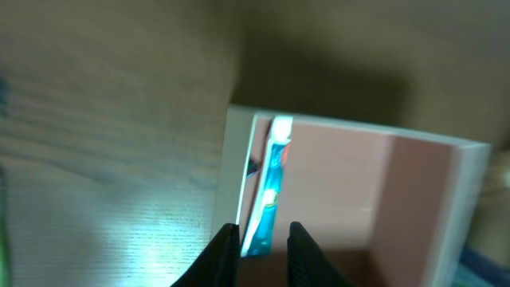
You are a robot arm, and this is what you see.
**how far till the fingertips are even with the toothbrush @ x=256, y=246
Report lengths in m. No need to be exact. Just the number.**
0.12

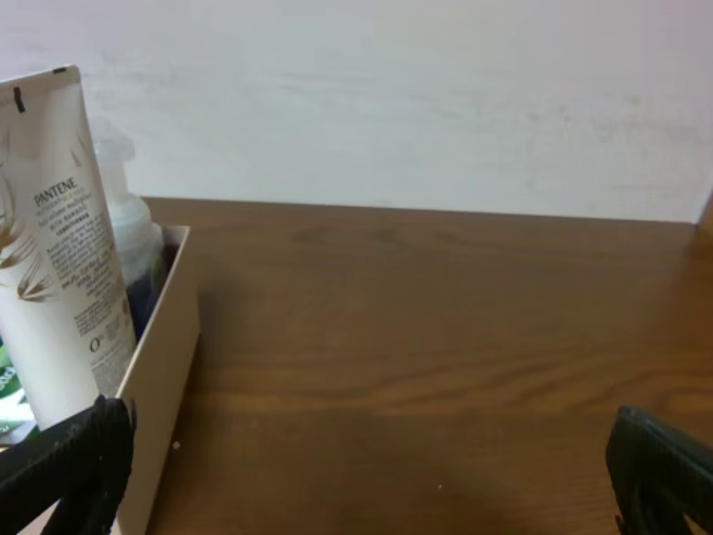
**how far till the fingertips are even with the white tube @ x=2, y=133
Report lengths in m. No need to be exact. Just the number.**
0.09

